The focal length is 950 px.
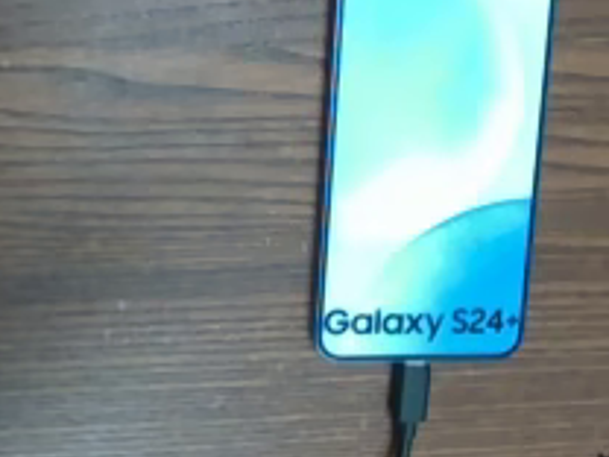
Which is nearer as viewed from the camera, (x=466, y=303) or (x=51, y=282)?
(x=51, y=282)

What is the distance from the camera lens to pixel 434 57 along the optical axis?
321mm

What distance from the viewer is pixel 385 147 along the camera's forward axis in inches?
12.69

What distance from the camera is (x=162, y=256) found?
0.31m

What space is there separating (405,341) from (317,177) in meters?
0.06

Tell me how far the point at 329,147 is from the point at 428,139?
34 millimetres

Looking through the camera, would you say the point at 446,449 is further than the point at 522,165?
Yes

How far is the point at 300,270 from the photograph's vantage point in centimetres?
33.0

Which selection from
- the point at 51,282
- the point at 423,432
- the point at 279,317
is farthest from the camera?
the point at 423,432

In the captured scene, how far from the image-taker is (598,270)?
36.5 centimetres

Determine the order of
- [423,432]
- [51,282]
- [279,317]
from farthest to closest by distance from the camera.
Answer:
[423,432] → [279,317] → [51,282]

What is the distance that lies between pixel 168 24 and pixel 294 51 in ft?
0.14

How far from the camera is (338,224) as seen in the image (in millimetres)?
323

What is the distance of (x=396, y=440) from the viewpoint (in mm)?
353

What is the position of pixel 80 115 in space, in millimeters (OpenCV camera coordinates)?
(-72, -36, 297)

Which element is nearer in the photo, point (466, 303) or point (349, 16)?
point (349, 16)

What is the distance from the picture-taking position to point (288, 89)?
1.036 feet

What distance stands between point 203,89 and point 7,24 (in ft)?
0.22

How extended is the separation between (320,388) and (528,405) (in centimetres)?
8.0

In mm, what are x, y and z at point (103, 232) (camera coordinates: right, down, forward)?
(-66, 1, 307)

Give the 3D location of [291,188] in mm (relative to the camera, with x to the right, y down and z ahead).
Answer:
(-5, -14, 323)

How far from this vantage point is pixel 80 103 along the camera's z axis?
296mm

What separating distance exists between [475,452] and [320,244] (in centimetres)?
10.3
